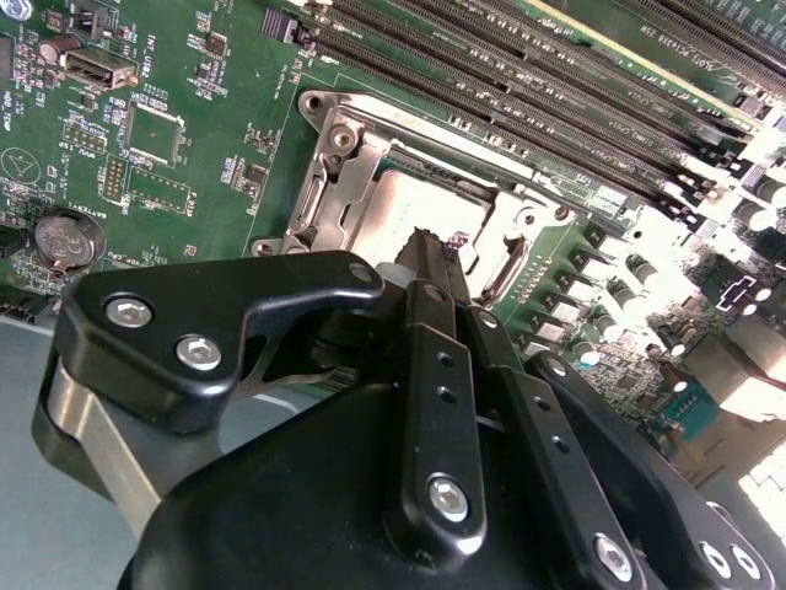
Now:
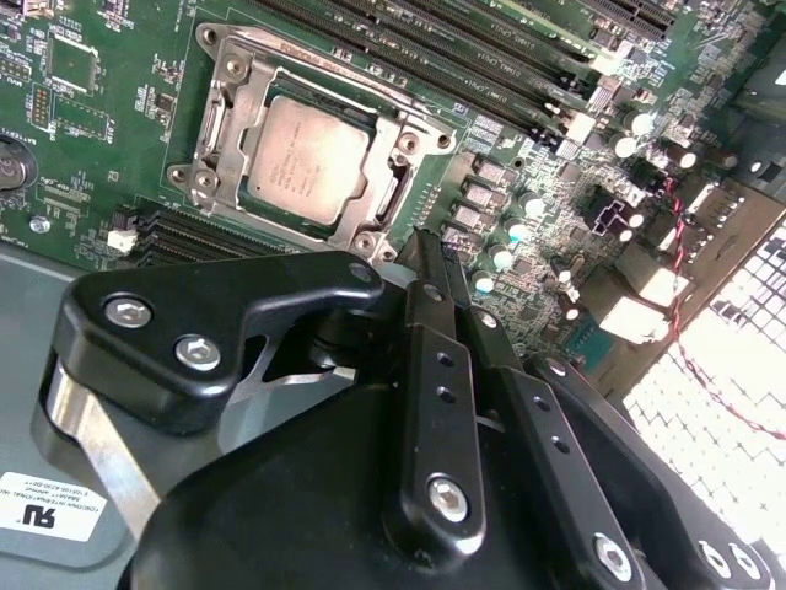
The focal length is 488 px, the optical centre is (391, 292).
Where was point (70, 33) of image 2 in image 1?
[155, 102]
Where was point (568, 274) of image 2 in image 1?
[681, 348]
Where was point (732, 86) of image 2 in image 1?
out of view
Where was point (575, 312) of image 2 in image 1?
[683, 385]
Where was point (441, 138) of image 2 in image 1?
[559, 210]
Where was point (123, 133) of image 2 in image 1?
[205, 206]
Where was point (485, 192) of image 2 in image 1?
[600, 265]
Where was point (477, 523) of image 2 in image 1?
on the gripper
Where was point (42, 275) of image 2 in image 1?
hidden
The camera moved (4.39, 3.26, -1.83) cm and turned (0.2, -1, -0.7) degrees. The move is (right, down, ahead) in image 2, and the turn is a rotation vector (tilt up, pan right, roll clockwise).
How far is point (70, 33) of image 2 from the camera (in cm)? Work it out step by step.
In image 1: (155, 102)
Lens distortion: small
Corrected for the turn = (155, 102) rotated by (-0.2, 1, 0.7) degrees = (168, 103)
Parallax in x = 168 - 70 = 98 px
Pixels from centre = 168 - 391 = -223 px
Depth = (focal length * move right - pixels from centre * move ahead) / parallax = (488 * 4.39 - (-223) * (-1.83)) / 98 = (2142.32 - 408.09) / 98 = 1734.23 / 98 = 17.7 cm
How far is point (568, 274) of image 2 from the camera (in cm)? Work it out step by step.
In image 1: (681, 348)
Lens distortion: small
Corrected for the turn = (681, 348) rotated by (-0.2, 1, 0.7) degrees = (692, 354)
Parallax in x = 692 - 568 = 124 px
Pixels from centre = 692 - 391 = 301 px
Depth = (focal length * move right - pixels from centre * move ahead) / parallax = (488 * 4.39 - 301 * (-1.83)) / 124 = (2142.32 - (-550.83)) / 124 = 2693.15 / 124 = 21.7 cm
